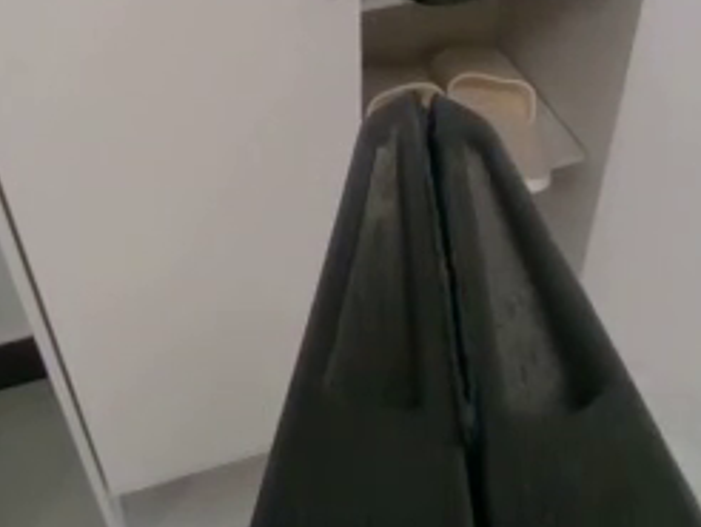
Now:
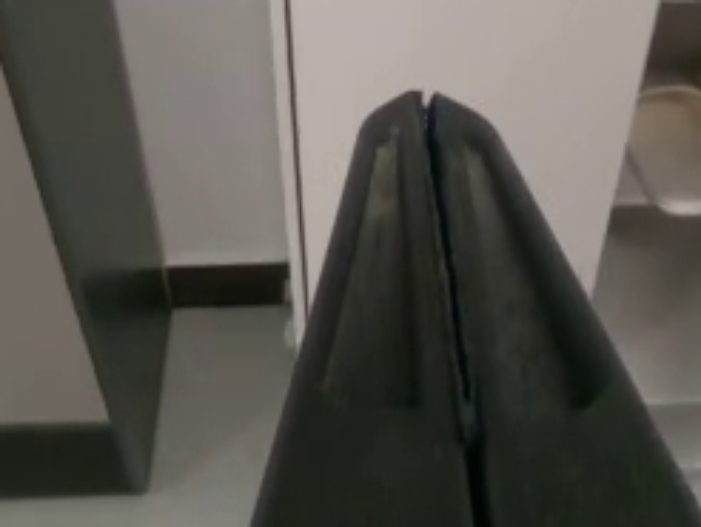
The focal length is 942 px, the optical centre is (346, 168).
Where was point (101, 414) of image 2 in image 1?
out of view
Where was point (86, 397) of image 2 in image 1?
out of view
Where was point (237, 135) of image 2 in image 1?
out of view
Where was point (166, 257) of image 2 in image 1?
out of view
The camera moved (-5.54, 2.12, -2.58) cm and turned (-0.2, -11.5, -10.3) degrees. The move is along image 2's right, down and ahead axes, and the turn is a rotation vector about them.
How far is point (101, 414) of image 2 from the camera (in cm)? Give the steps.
Match in image 1: out of view, so can't triangulate
Estimated depth ≈ 82.1 cm
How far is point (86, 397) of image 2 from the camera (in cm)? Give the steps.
Match in image 1: out of view, so can't triangulate
Estimated depth ≈ 79.8 cm
